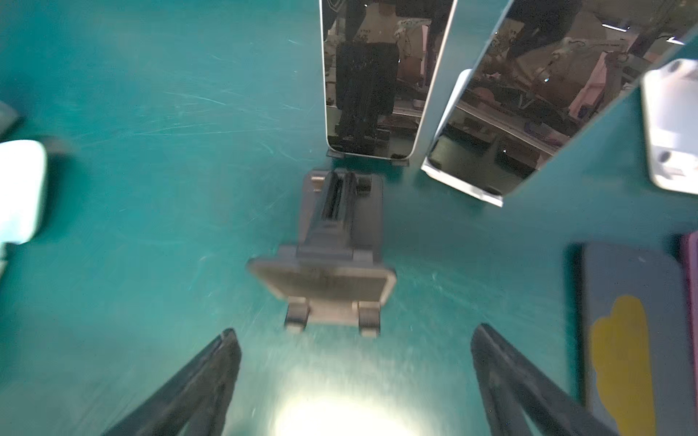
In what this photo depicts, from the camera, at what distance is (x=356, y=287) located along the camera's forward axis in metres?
0.119

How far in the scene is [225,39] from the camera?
0.255 meters

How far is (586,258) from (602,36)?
162 mm

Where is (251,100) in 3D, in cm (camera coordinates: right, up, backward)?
(-9.6, 9.2, -23.8)

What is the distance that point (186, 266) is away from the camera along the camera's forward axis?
0.205 m

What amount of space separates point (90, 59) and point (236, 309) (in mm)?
287

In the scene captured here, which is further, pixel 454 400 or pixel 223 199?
pixel 223 199

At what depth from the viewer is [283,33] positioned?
0.836 feet

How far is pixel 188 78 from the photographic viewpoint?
0.245 meters

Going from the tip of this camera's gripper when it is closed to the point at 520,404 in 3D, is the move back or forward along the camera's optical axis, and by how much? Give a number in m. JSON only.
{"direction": "back", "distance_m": 0.023}

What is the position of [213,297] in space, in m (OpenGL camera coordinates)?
(-0.111, -0.073, -0.200)

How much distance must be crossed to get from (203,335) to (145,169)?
148 millimetres

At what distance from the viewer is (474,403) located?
180mm

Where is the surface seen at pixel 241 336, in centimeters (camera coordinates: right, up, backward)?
(-8.5, -10.0, -19.3)

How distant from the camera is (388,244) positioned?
0.675 ft

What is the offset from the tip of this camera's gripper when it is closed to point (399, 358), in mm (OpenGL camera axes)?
(39, -62, -93)

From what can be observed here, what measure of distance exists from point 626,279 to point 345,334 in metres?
0.224

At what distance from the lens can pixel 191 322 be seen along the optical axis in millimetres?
196

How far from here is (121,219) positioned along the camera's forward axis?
0.215m

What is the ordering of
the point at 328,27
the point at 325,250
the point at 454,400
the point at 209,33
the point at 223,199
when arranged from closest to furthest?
the point at 325,250 < the point at 328,27 < the point at 454,400 < the point at 223,199 < the point at 209,33

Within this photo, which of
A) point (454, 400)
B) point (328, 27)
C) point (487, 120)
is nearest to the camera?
point (328, 27)

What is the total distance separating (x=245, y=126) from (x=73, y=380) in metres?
0.230

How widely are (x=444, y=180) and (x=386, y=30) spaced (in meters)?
0.118

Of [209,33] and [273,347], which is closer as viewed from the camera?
[273,347]

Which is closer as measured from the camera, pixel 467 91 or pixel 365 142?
pixel 467 91

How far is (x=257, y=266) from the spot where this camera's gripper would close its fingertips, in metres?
0.047

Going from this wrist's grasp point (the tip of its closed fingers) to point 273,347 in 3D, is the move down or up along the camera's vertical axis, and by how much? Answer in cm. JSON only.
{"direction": "down", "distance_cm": 5.6}
